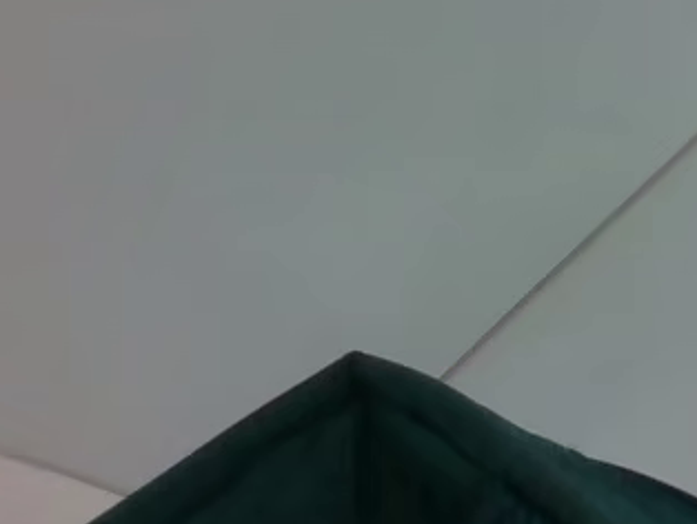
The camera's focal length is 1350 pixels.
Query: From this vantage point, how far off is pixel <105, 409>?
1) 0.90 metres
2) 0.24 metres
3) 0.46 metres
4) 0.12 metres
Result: 3
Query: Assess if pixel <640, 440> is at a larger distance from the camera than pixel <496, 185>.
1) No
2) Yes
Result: 2
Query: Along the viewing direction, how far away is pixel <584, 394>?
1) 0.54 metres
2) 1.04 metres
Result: 1
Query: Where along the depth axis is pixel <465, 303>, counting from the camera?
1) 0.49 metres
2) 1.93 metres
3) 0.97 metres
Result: 1
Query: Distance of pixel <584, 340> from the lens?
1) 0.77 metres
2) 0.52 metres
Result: 2
